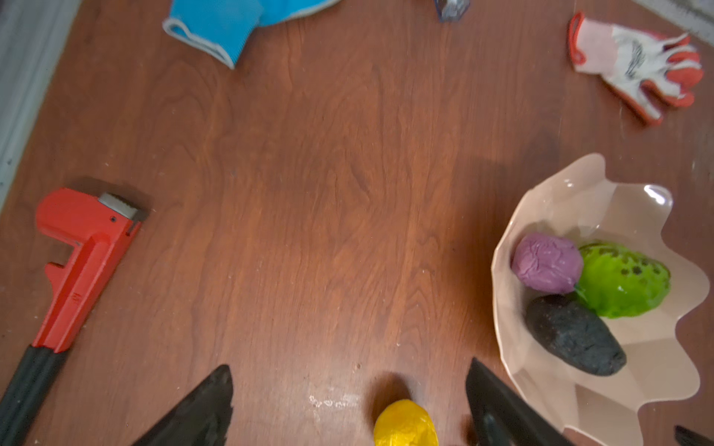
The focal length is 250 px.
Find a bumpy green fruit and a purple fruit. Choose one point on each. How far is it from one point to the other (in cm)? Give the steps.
Bumpy green fruit: at (623, 285), depth ≈ 23.2 cm
Purple fruit: at (546, 265), depth ≈ 24.1 cm
Offset across the image ≈ 6.7 cm
Depth offset = 24.1 − 23.2 = 0.9 cm
Distance = √(offset across the image² + depth offset²) = √(6.7² + 0.9²) = 6.8 cm
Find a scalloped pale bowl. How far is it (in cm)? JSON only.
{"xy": [581, 206], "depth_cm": 29.1}
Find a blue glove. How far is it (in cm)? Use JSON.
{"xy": [214, 25], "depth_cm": 22.5}
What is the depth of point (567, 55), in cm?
34.5
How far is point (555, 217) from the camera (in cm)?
29.0
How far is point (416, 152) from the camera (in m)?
0.282
